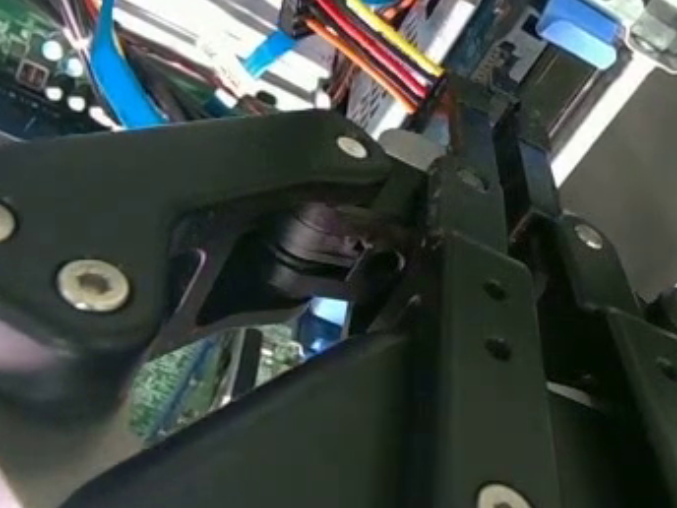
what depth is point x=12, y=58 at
From the lens, point x=12, y=58 is about 31.9 cm away.
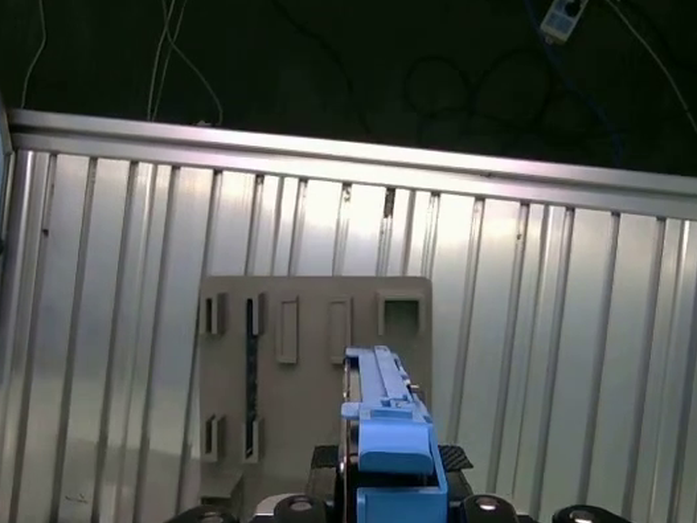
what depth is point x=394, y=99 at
From the lens, point x=394, y=99 is about 130.7 cm away.
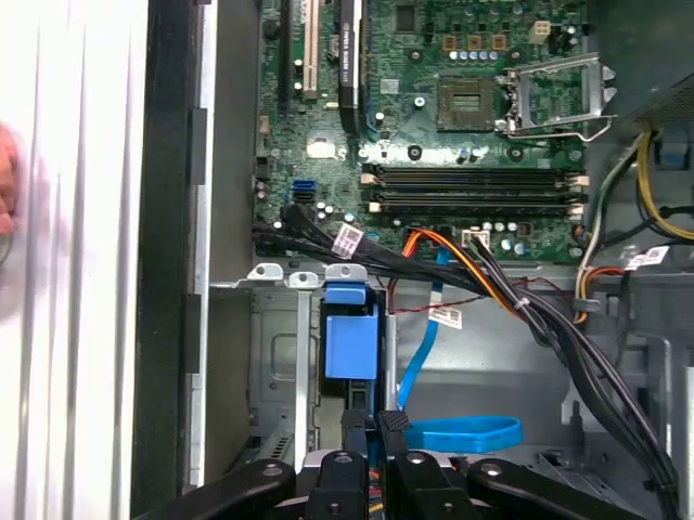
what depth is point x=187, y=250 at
From the lens, point x=187, y=250 is about 17.1 cm away.
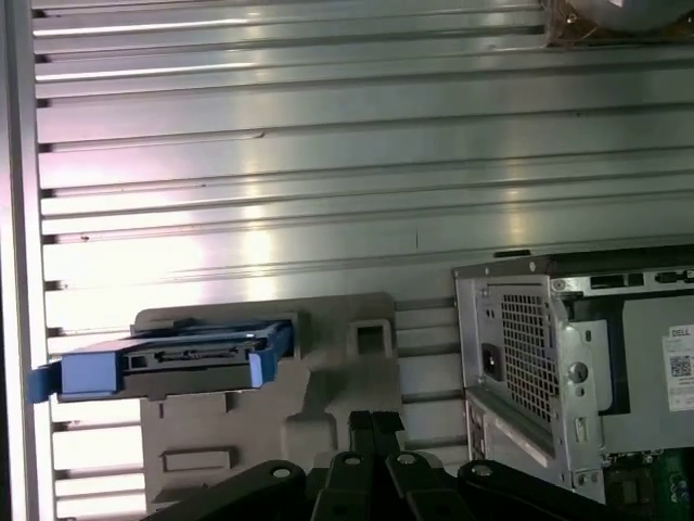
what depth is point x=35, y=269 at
From the lens, point x=35, y=269 is about 36.6 cm away.
